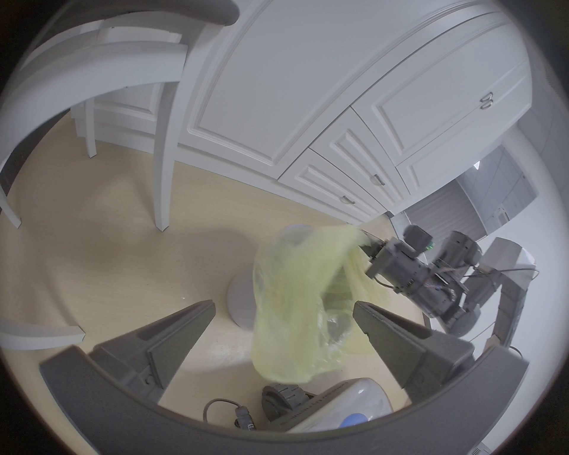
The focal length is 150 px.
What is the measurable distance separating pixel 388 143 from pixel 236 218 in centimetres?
62.1

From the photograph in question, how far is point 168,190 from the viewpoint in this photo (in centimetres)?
23.9

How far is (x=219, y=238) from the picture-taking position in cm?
42.6

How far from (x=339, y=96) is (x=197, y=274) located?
1.954 feet

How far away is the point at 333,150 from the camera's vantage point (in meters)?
0.484

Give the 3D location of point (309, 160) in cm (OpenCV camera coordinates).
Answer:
(9.1, -24.2, 51.9)

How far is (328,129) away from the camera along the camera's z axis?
415 millimetres

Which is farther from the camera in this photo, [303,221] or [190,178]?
[303,221]

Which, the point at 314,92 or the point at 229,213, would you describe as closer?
the point at 314,92

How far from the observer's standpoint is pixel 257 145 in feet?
1.454

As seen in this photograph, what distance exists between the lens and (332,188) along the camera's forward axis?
2.197 ft

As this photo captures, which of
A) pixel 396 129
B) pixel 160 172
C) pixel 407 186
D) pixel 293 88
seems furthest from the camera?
pixel 407 186

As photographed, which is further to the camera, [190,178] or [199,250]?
[190,178]

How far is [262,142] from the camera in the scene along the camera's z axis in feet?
1.426

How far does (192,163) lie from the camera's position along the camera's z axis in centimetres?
46.1

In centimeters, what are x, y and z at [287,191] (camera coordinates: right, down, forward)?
(1.5, -16.1, 66.7)

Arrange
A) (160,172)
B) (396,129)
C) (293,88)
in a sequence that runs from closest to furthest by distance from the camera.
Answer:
(160,172), (293,88), (396,129)

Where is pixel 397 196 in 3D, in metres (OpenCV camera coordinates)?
(0.674, -0.186, 0.781)

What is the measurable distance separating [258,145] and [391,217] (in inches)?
103.06

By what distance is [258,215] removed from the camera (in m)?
0.563

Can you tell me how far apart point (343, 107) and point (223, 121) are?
0.342 metres

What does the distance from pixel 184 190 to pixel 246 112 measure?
11.52 inches

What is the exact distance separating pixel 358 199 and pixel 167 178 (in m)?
0.819
